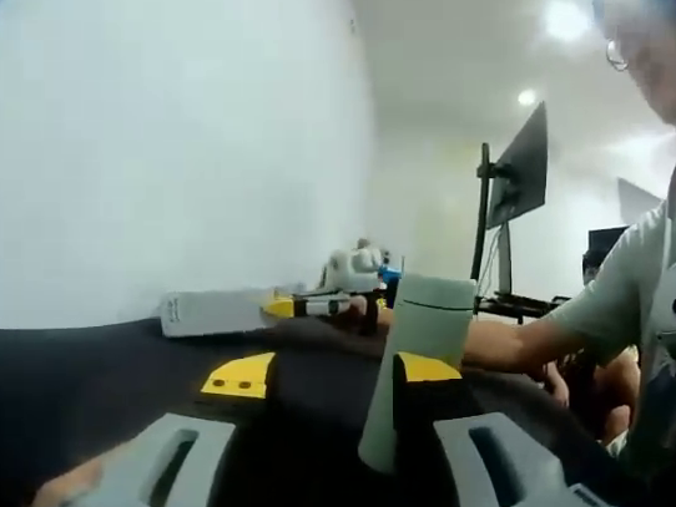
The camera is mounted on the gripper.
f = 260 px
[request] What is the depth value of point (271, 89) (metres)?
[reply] about 0.62 metres
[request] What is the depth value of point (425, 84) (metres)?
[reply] about 1.88 metres
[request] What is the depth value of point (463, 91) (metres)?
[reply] about 1.83 metres
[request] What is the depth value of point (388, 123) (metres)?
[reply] about 2.49 metres
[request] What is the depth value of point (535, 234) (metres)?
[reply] about 2.14 metres
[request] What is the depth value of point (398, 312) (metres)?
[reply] about 0.17 metres
